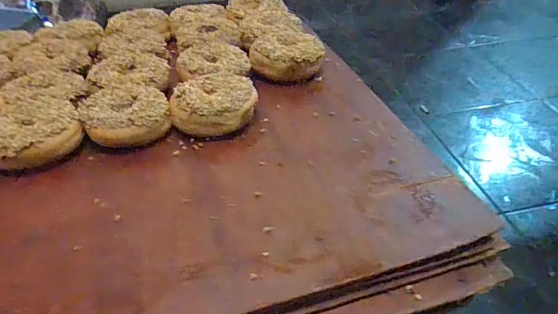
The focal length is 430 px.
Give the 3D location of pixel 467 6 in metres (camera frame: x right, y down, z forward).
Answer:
(0.878, -0.702, 2.015)

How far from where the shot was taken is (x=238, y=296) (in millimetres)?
327

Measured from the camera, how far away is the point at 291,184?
421 mm

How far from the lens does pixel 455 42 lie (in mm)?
1863

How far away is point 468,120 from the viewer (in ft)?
4.405

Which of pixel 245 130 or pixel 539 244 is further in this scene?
pixel 539 244

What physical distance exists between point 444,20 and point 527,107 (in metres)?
0.773

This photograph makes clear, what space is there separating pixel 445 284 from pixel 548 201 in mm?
823

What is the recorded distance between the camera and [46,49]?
2.026 ft

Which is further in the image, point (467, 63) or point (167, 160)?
point (467, 63)

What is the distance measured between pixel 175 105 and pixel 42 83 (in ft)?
0.629

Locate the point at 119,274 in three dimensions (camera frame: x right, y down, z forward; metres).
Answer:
(-0.129, 0.095, 0.349)

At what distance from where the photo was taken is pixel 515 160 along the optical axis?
1.150m

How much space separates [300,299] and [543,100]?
142.5cm

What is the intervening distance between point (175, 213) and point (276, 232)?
0.305 feet

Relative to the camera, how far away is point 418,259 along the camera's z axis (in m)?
0.349

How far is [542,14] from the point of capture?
1.868 meters

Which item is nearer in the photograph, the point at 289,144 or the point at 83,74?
the point at 289,144

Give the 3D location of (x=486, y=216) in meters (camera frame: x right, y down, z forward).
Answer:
(0.180, 0.052, 0.376)

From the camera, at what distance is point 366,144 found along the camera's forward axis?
0.473 m

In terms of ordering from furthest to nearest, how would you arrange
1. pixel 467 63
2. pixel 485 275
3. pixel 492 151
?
pixel 467 63 > pixel 492 151 > pixel 485 275

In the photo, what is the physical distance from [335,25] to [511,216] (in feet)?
4.343

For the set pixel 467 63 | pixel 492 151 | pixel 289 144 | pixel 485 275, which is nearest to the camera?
pixel 485 275
